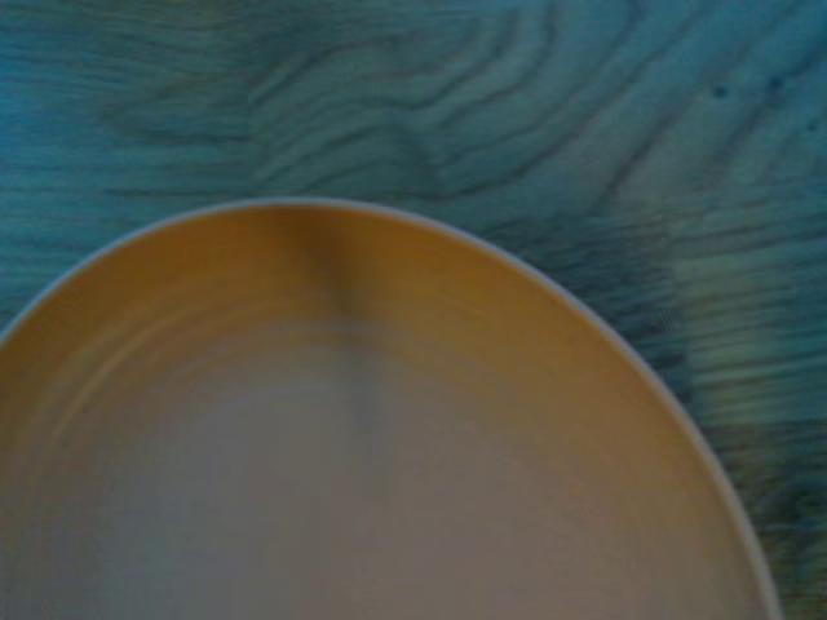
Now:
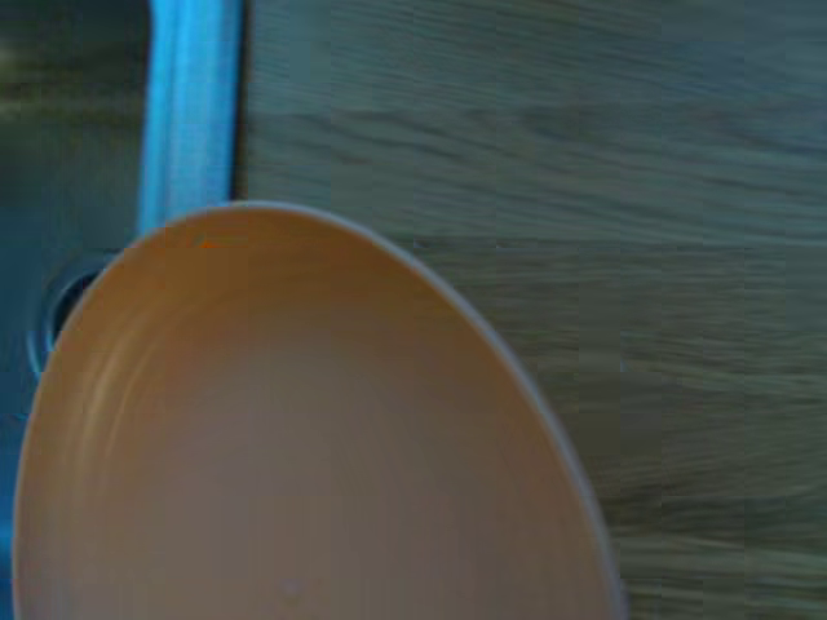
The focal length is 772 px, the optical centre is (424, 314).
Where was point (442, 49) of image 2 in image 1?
out of view
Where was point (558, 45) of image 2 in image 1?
out of view
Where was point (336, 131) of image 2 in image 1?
out of view
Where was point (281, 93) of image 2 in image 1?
out of view
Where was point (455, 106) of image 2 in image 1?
out of view
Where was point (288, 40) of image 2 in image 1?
out of view
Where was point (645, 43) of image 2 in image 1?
out of view
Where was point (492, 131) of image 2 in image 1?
out of view
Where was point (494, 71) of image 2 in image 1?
out of view
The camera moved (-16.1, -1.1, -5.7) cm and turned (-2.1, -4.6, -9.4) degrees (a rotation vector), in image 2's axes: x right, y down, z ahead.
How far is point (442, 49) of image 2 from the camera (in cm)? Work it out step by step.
Same point in image 1: out of view, so can't triangulate
Depth ≈ 29.4 cm
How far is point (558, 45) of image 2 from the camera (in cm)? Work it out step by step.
Same point in image 1: out of view, so can't triangulate
Depth ≈ 28.1 cm
